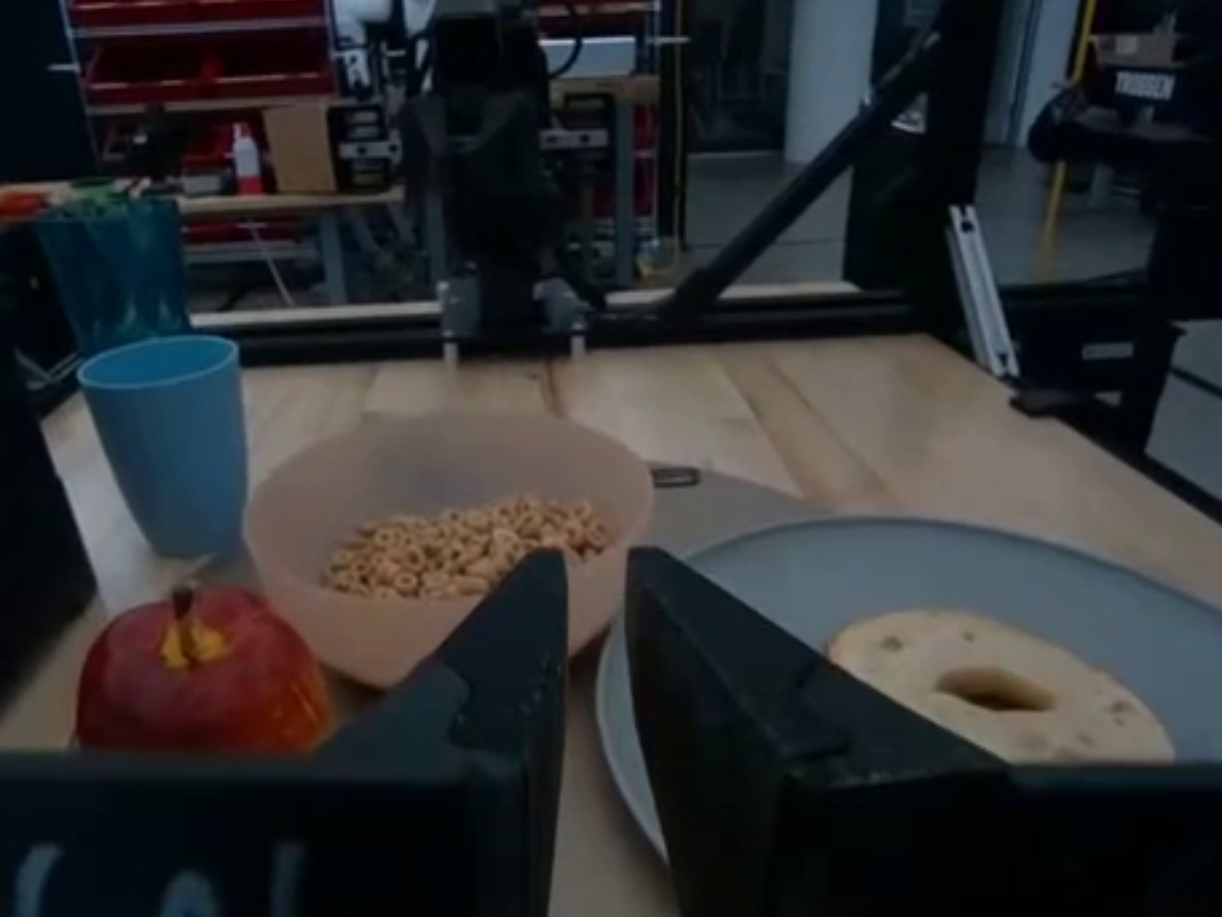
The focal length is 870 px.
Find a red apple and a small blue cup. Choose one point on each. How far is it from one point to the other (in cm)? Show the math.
Red apple: at (199, 679), depth ≈ 24.6 cm
Small blue cup: at (164, 398), depth ≈ 41.7 cm
Offset in the image plane ≈ 12.1 cm
Depth offset = 41.7 - 24.6 = 17.1 cm
Distance = √(offset in the image plane² + depth offset²) = √(12.1² + 17.1²) = 20.9 cm
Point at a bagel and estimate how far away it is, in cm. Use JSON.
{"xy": [968, 671], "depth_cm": 32.1}
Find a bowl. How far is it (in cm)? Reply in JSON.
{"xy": [414, 465], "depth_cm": 44.1}
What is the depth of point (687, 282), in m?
0.747
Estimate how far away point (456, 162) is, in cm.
52.2
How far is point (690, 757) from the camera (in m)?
0.079
